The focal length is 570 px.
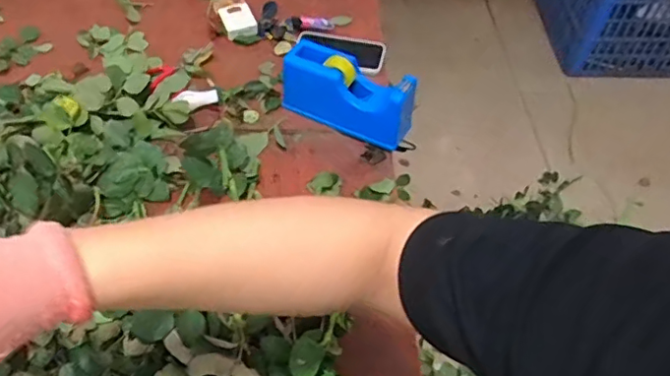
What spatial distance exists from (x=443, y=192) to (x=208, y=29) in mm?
1217

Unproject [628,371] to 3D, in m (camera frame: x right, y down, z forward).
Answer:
(0.116, 0.074, 0.240)

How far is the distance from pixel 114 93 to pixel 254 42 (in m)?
0.28

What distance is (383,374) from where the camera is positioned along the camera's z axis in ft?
2.09

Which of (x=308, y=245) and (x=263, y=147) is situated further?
(x=263, y=147)

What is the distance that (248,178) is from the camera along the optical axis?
31.66 inches

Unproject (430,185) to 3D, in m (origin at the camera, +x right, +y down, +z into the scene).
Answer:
(0.330, -0.007, 2.082)

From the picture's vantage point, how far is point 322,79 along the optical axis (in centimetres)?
87.1

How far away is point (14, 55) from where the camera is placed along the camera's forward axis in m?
0.99

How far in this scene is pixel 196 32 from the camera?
1.09 metres

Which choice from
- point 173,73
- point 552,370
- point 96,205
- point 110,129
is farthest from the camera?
point 173,73

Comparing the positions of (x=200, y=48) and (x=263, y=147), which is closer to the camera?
(x=263, y=147)

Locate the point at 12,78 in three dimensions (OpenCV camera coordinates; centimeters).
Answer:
(-59.2, -20.2, 98.3)

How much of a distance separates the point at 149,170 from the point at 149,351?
0.33 m

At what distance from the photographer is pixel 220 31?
3.491 feet

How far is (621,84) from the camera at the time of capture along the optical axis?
264.4 cm

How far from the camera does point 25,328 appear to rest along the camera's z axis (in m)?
0.25

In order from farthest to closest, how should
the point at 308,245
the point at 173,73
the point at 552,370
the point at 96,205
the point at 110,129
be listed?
the point at 173,73 > the point at 110,129 > the point at 96,205 > the point at 308,245 > the point at 552,370

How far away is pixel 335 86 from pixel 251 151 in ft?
0.53

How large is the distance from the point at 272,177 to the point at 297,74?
6.65 inches

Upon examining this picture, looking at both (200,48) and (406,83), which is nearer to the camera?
(406,83)

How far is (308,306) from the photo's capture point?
1.150 ft

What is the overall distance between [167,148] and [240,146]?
0.12 metres
